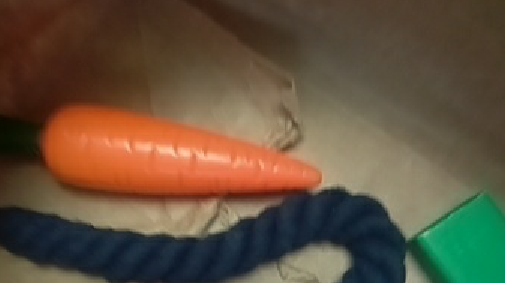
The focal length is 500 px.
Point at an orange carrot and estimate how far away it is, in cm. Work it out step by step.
Location: (96, 148)
Endpoints: (39, 138), (317, 184)
Span in pixels = √((317 − 39)² + (184 − 138)²) = 282 px
Physical span ≈ 9.6 cm
Depth = focal length × physical span / span in pixels = 500 × 9.6 / 282 = 17.0 cm
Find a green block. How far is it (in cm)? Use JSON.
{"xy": [472, 253], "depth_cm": 15.8}
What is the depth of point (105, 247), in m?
0.165
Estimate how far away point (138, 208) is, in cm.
18.4
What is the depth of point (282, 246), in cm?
16.3
